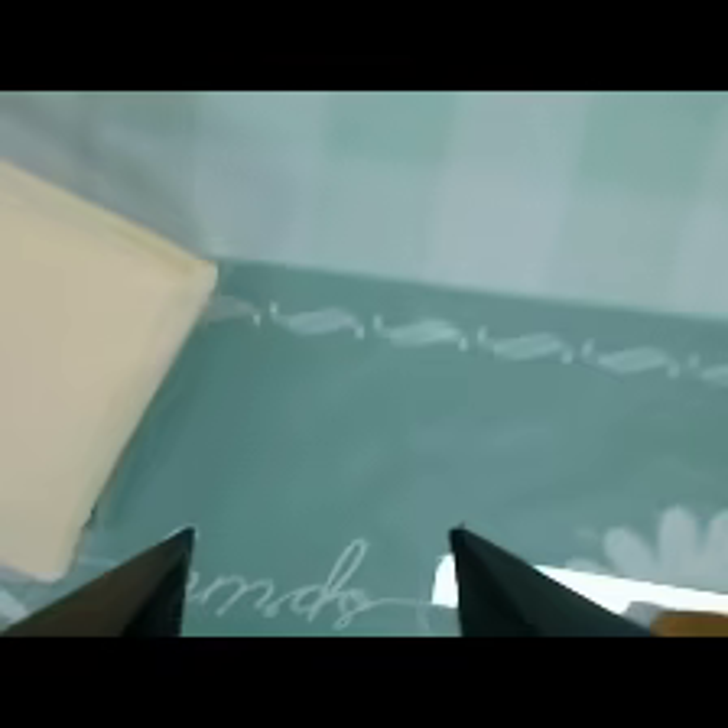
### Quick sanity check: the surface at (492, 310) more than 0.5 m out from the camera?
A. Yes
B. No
B

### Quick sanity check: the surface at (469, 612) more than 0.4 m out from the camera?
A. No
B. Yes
A

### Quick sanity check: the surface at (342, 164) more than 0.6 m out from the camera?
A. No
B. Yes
A

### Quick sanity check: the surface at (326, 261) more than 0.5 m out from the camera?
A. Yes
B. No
B

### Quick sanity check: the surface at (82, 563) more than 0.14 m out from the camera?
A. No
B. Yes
B

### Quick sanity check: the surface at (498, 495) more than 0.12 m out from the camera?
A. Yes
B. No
A

